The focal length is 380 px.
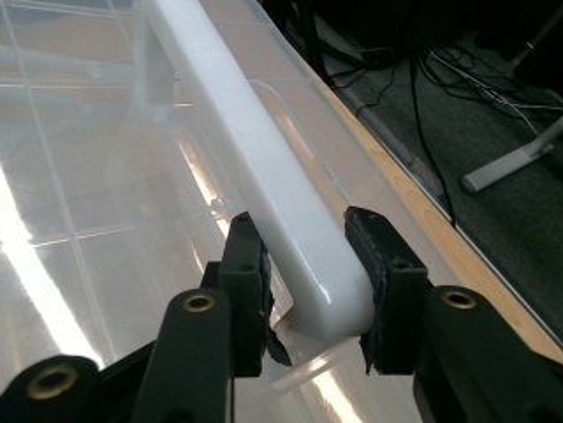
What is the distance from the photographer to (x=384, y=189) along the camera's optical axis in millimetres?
407

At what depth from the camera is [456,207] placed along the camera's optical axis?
130.5 centimetres

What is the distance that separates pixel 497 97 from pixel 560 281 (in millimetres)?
818

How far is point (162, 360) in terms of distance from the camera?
5.3 cm

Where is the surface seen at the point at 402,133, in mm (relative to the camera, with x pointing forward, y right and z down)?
(1424, 446, -291)

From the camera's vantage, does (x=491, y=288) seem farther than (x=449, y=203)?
No

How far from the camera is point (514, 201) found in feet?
4.50

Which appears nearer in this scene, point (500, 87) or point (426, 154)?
point (426, 154)

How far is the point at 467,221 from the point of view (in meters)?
1.28

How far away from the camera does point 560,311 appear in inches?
46.60

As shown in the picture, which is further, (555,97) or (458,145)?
(555,97)

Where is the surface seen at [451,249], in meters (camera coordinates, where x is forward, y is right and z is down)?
(0.391, 0.172, 0.038)

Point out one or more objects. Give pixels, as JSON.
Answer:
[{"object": "white handle", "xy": [255, 140]}]

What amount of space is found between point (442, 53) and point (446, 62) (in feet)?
0.19

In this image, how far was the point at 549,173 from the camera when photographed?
1.48m

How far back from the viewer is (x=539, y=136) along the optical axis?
1424mm

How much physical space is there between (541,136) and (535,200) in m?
0.24

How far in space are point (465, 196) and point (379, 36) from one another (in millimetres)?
704
